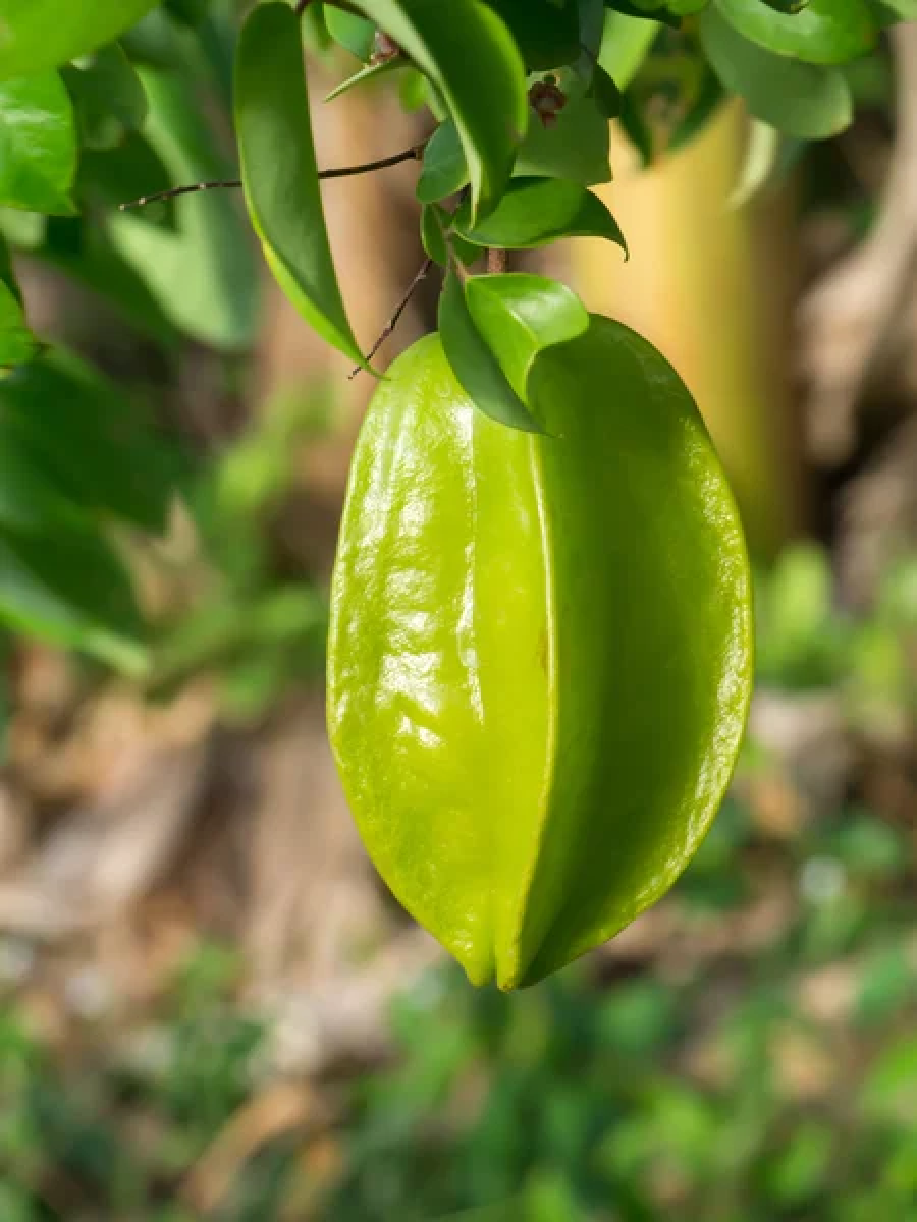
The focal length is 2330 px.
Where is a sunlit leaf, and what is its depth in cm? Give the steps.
Location: (541, 216)
Opposite edges: (455, 223), (610, 212)
Apparent span = √((610 − 455)² + (223 − 212)²) = 155 px
True span ≈ 2.4 cm
Distance = focal length × true span / apparent span = 2330 × 2.4 / 155 = 36.1 cm
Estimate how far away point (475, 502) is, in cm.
37.5
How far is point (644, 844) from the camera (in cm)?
38.1
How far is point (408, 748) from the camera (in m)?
0.379
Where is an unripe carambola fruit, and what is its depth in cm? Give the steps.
Location: (536, 648)
Opposite edges: (518, 984), (555, 349)
Apparent span = √((555 − 518)² + (984 − 349)²) = 636 px
True span ≈ 10.3 cm
Distance = focal length × true span / apparent span = 2330 × 10.3 / 636 = 37.7 cm
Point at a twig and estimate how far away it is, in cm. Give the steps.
Location: (322, 174)
Opposite edges: (119, 206), (420, 153)
Apparent span = √((420 − 119)² + (206 − 153)²) = 306 px
True span ≈ 4.8 cm
Distance = focal length × true span / apparent span = 2330 × 4.8 / 306 = 36.5 cm
